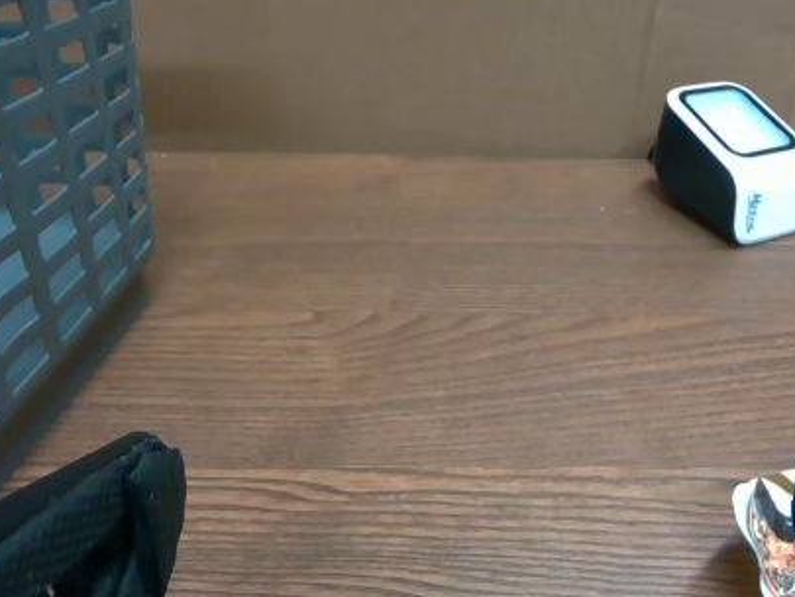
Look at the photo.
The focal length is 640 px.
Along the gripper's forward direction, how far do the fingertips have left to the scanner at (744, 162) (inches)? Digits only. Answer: 14.7
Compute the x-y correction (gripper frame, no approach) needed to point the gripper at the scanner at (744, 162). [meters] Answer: right by 0.194, down by 0.078
